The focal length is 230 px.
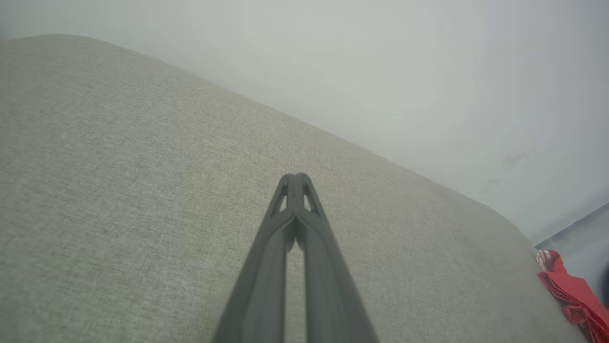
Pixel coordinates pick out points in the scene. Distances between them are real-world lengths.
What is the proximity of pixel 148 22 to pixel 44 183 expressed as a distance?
1.624ft

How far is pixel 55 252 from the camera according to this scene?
13.9 centimetres

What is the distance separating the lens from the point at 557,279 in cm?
39.2

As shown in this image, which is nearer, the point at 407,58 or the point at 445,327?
the point at 445,327

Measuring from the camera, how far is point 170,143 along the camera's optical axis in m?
0.245

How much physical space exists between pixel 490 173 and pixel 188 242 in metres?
0.885

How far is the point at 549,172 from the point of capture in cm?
73.2

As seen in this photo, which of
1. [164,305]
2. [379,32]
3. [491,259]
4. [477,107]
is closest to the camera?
[164,305]

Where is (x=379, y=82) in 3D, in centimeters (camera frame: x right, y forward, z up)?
(18.4, 57.3, 20.1)

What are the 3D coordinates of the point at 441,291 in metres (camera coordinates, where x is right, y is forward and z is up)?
(0.156, 0.260, -0.146)

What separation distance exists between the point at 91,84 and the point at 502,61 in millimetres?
791

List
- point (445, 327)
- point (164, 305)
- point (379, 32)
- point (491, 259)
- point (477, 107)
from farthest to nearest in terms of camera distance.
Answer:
point (477, 107)
point (379, 32)
point (491, 259)
point (445, 327)
point (164, 305)

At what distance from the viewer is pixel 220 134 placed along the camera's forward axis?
0.293 metres

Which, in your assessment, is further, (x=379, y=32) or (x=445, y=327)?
(x=379, y=32)

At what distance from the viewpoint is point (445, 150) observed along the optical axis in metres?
0.688

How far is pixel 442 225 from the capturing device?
0.371 meters

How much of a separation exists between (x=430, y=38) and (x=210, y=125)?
1.686ft

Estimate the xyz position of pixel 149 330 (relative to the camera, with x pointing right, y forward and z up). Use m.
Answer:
(-0.094, 0.135, -0.101)

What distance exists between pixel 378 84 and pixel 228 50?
36.5 cm

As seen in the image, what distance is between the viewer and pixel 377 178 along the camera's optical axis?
15.41 inches

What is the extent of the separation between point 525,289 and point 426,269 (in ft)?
0.745

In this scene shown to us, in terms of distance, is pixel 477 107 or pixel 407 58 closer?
pixel 407 58

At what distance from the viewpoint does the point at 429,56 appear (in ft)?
1.765
